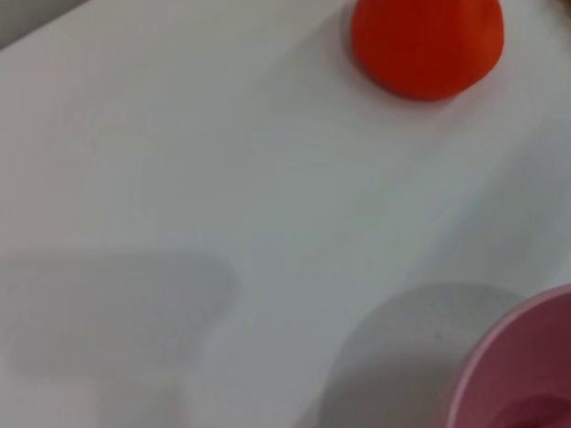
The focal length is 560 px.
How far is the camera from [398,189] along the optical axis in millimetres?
285

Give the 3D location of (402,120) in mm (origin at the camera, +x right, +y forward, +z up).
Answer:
(63, 306, 51)

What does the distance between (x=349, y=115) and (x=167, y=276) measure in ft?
0.430

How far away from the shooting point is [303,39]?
32.3 centimetres

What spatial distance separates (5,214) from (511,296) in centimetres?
23.4

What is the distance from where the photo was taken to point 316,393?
0.232 m

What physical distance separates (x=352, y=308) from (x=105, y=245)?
113mm

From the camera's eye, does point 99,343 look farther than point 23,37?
No

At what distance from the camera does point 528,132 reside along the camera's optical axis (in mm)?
316

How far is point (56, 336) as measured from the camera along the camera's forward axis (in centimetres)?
22.8

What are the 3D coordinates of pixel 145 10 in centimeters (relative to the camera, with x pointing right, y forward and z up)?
(-7.9, 31.7, 11.4)

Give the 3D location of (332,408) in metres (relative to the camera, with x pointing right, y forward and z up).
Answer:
(0.019, 0.231, -0.080)

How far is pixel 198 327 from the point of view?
0.779 feet

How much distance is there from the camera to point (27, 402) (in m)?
0.215

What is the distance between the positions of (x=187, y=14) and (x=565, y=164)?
0.224 meters

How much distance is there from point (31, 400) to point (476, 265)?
20.2 cm

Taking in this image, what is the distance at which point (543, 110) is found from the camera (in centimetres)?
32.5

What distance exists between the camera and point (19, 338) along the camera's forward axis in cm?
22.6

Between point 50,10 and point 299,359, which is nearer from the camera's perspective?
point 299,359

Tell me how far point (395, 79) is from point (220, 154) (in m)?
0.105

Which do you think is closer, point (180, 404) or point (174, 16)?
point (180, 404)
